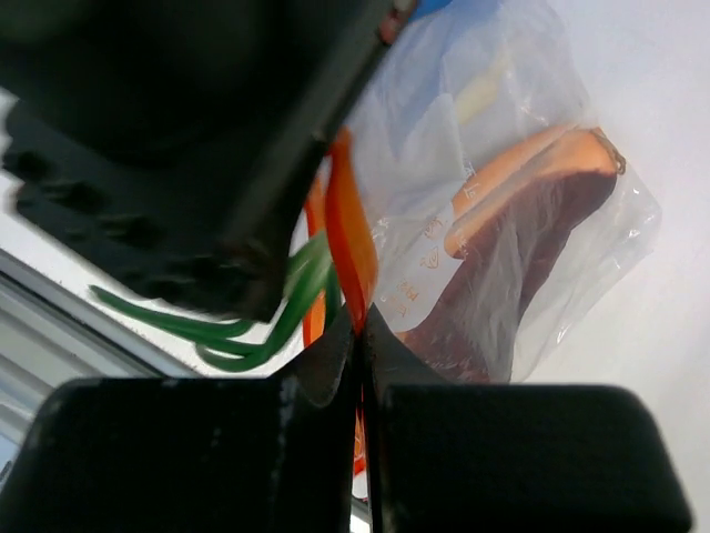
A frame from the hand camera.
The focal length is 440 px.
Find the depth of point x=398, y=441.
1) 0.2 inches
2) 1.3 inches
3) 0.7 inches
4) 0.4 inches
2)
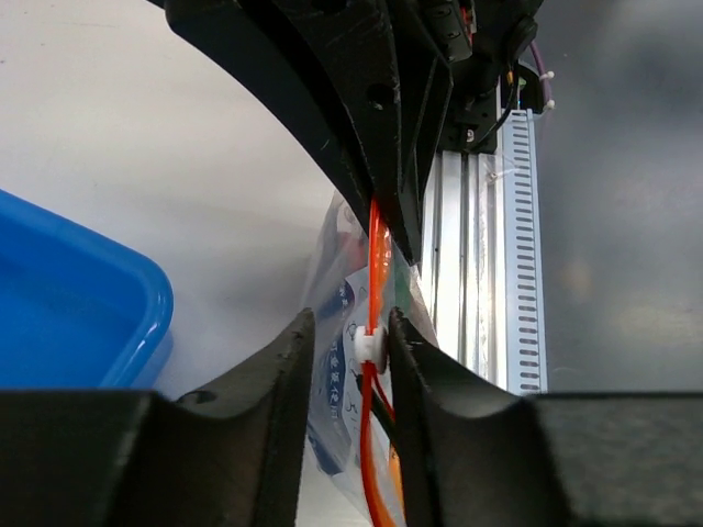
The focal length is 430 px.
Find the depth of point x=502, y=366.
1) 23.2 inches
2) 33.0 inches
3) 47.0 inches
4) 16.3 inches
4)
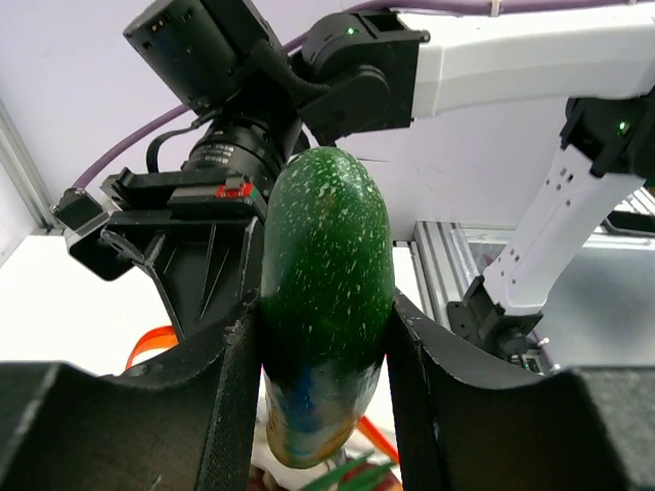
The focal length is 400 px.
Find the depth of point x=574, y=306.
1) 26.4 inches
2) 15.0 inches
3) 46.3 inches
1)
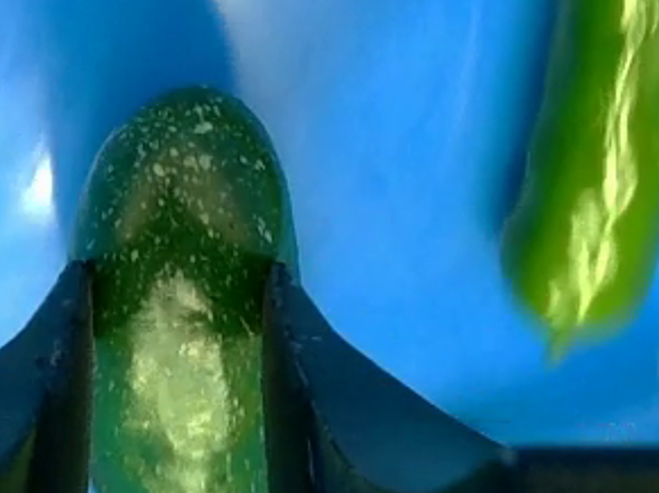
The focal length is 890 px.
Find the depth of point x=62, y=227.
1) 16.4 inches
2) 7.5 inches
2)
